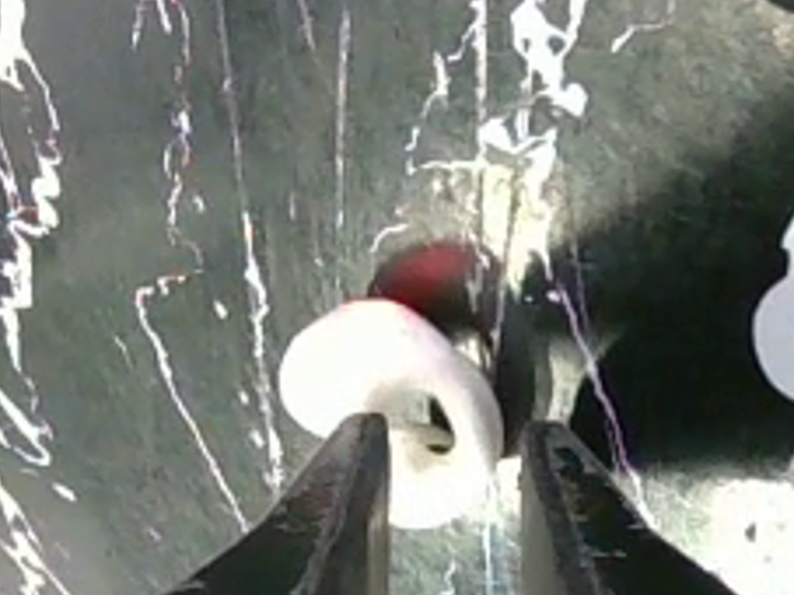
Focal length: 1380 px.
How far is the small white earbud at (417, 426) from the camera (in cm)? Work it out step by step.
Physical span: about 2.7 cm
Opposite edges: (318, 320), (480, 494)
Span in the image = sqrt((480 - 318)^2 + (494 - 320)^2) = 238 px
Distance = focal length * physical span / span in the image = 1380 * 2.7 / 238 = 15.7 cm
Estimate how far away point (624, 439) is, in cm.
14.4
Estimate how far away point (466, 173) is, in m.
0.138
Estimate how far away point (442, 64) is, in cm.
13.2
